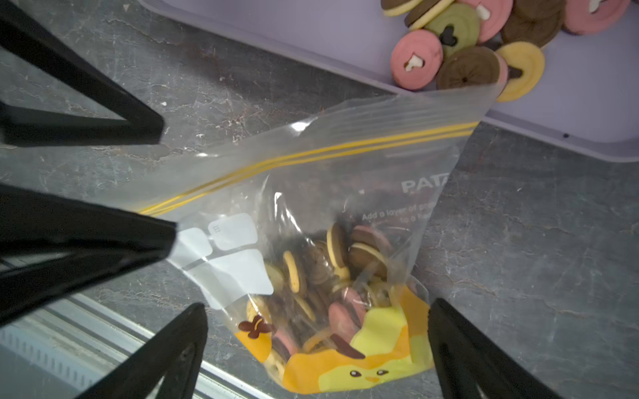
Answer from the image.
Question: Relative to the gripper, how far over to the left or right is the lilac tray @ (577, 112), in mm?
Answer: right 171

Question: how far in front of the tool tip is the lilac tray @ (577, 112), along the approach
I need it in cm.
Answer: 9

